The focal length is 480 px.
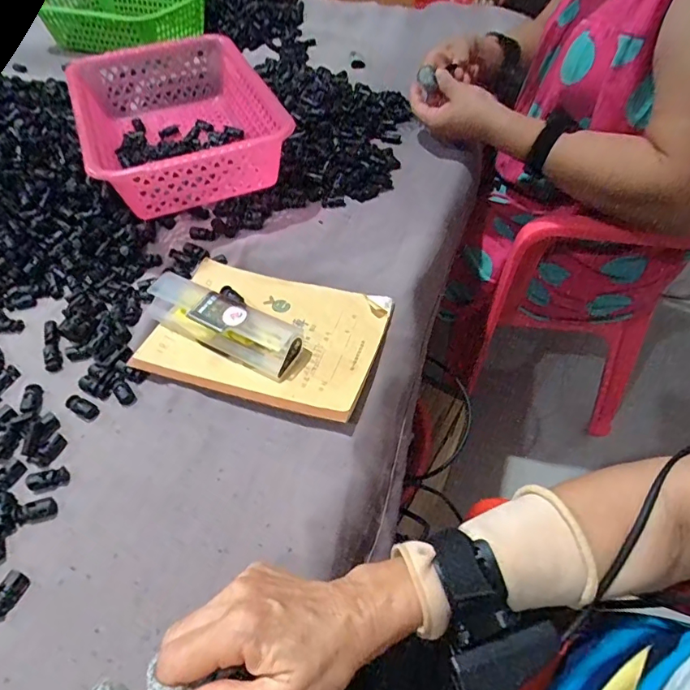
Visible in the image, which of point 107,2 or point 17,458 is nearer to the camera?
point 17,458

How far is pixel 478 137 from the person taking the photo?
63.2cm

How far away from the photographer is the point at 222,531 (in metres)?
0.35

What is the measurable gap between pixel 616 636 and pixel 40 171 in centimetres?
68.8

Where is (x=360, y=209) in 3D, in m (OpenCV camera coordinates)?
(0.019, -0.160, 0.574)

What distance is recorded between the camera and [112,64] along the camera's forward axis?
638 mm

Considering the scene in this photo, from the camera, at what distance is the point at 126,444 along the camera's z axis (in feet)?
1.30

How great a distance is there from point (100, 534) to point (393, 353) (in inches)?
10.99

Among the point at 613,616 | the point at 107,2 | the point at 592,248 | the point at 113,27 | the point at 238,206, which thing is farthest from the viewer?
the point at 107,2

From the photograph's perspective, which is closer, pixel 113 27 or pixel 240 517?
pixel 240 517

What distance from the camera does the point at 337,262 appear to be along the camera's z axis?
52.1 centimetres

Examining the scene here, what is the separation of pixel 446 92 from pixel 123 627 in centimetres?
63.9

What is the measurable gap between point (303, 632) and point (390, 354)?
0.839 ft

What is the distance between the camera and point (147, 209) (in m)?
0.52

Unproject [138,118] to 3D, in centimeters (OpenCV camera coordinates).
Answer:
(-28.1, -30.7, 65.9)

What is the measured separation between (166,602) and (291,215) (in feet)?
1.34

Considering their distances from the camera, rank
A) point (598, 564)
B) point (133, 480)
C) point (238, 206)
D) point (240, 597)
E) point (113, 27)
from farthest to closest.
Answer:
point (113, 27) > point (238, 206) > point (133, 480) > point (598, 564) > point (240, 597)

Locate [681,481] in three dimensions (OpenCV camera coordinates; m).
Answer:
(0.202, 0.082, 0.291)

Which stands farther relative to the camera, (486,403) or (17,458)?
(486,403)

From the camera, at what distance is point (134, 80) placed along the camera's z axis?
2.152 feet

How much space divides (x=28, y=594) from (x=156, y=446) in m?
0.12

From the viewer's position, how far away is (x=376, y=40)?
109.0 centimetres

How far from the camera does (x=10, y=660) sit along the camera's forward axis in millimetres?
300
